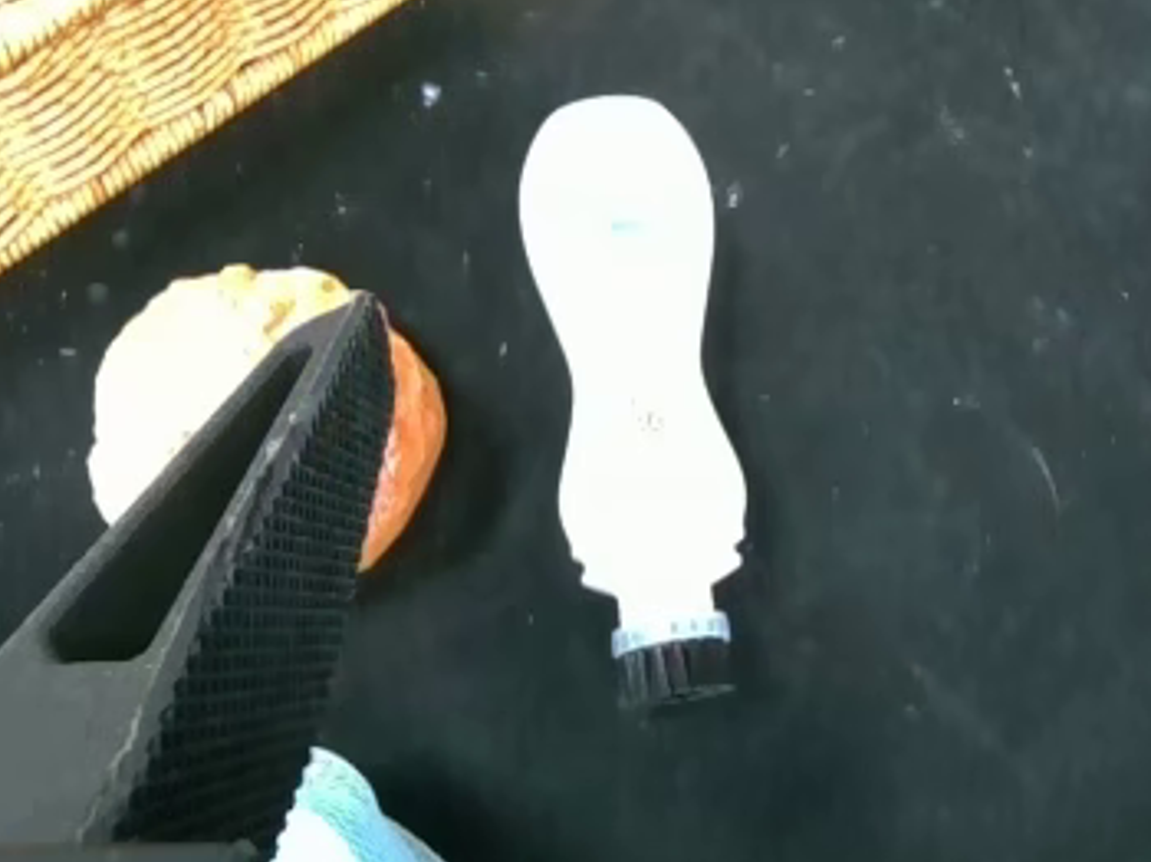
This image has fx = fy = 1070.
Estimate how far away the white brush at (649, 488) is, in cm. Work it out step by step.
Actual size: about 14.8 cm
Edges: (602, 96), (675, 701)
Size in pixels = sqrt((675 - 602)^2 + (701 - 96)^2) = 609 px
Distance = focal length * actual size / size in pixels = 1070 * 14.8 / 609 = 26.0 cm
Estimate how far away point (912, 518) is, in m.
0.274
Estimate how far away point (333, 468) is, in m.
0.105
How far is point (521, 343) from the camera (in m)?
0.280
